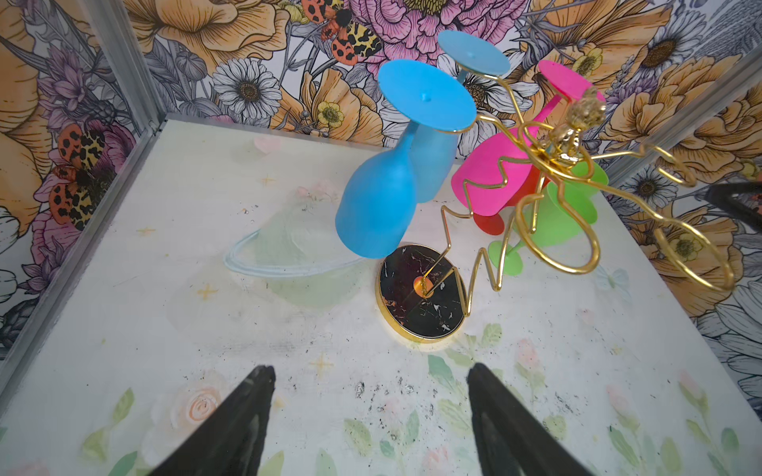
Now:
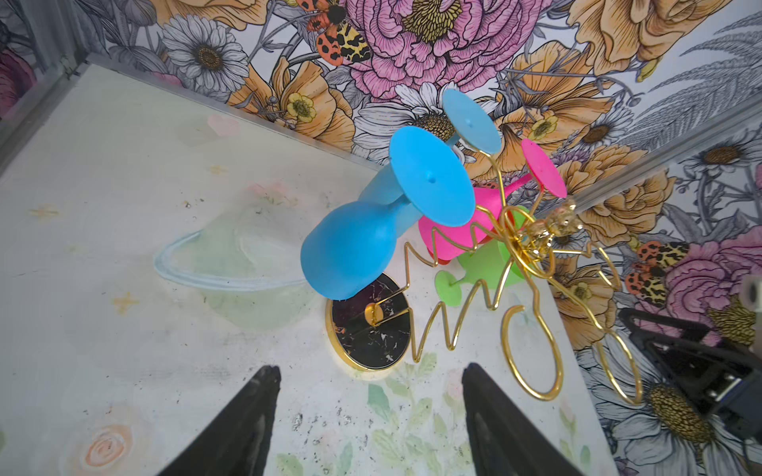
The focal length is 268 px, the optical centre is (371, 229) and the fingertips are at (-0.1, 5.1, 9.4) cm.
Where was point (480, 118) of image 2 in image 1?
[485, 48]
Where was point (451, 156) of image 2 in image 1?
[447, 77]
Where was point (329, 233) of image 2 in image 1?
[354, 194]
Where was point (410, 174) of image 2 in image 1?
[405, 99]
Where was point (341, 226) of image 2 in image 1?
[363, 183]
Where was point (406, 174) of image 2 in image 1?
[401, 100]
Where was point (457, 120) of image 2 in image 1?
[457, 54]
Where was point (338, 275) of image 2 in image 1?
[368, 229]
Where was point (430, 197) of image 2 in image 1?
[428, 113]
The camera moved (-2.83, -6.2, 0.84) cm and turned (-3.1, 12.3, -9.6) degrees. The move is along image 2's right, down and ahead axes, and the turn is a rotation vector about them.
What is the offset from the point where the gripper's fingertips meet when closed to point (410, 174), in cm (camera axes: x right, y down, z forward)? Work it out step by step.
Match in image 1: (405, 99)
Lens distortion: small
With the camera's turn undone = (405, 99) rotated by (3.1, -12.3, 9.6) degrees = (370, 85)
Shift in y = 85 - 174 = -89 px
Pixels from centre = 85 - 229 = -144 px
Depth = (focal length * move down - pixels from centre * move ahead) / shift = (268 * (-6.2) - (-144) * 0.84) / (-89) = (-1661.6 - (-120.96)) / (-89) = -1540.64 / (-89) = 17.3 cm
Right of the camera: about 2.5 cm
Down from the camera: about -3.3 cm
From the fingertips = (right, down, depth) - fingertips = (2.5, -3.3, 17.3) - (-0.1, 5.1, 9.4) = (2.6, -8.4, 7.9) cm
Between the fingers? no
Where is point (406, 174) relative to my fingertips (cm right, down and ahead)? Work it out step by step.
Match in image 1: (401, 100)
Lens distortion: small
With the camera's turn undone = (401, 100) rotated by (3.1, -12.3, 9.6) degrees = (366, 85)
Shift in y = 85 - 174 = -89 px
Pixels from centre = 85 - 229 = -144 px
Depth = (focal length * move down - pixels from centre * move ahead) / shift = (268 * (-6.2) - (-144) * 0.84) / (-89) = (-1661.6 - (-120.96)) / (-89) = -1540.64 / (-89) = 17.3 cm
Right of the camera: about 2.2 cm
Down from the camera: about -3.3 cm
From the fingertips = (right, down, depth) - fingertips = (2.2, -3.3, 17.3) - (-0.1, 5.1, 9.4) = (2.3, -8.4, 7.9) cm
Between the fingers? no
